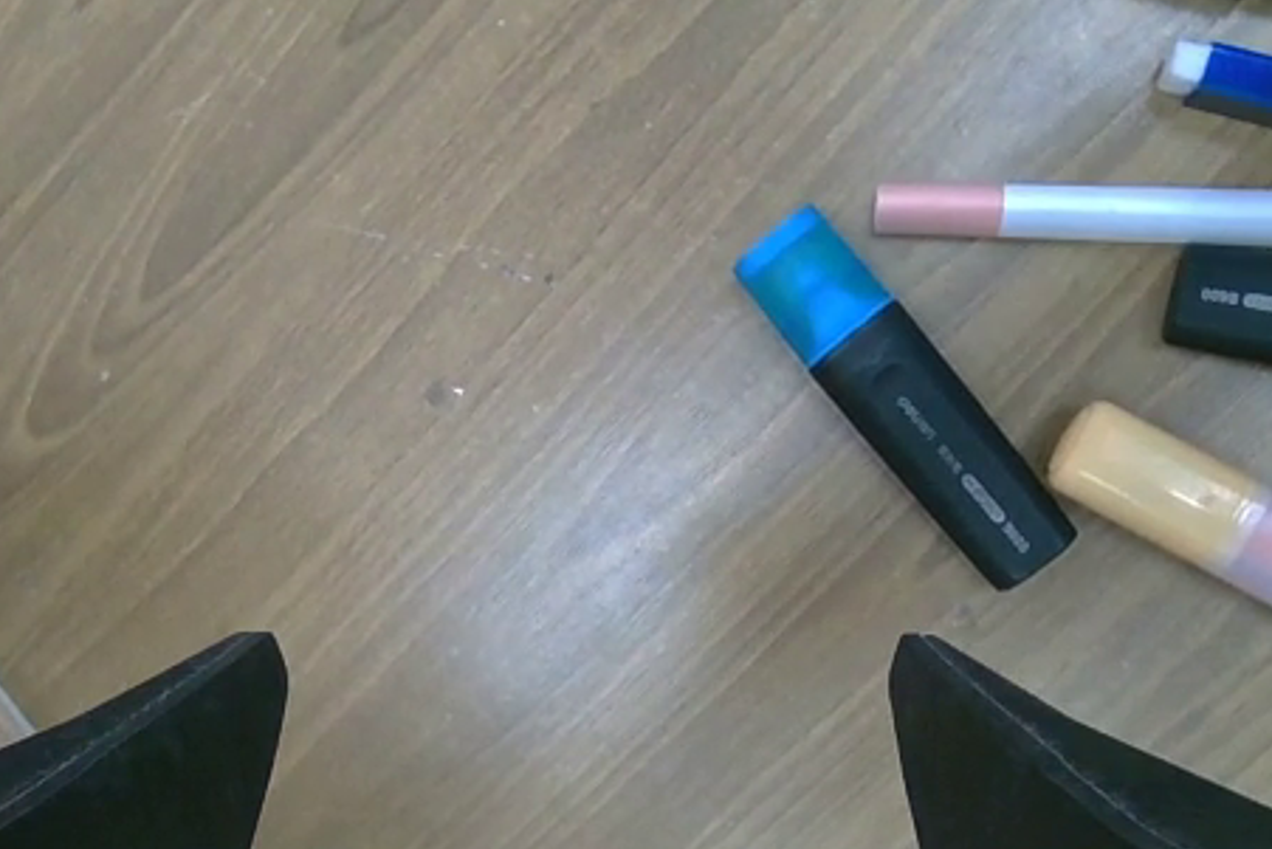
the blue cap at pixel (802, 275) est. width:
1.2 inches.
measured depth of the blue cap at pixel (802, 275):
10.6 inches.
